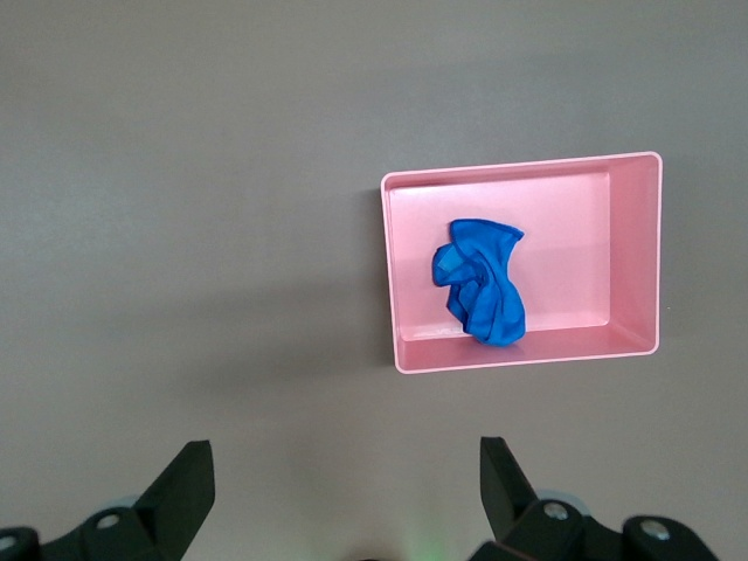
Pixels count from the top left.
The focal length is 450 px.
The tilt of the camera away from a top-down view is 9°.
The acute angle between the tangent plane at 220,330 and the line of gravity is 90°.
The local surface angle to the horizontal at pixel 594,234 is 1°.
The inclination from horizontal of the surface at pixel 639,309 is 82°.
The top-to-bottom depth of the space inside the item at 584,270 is 8.4 cm.
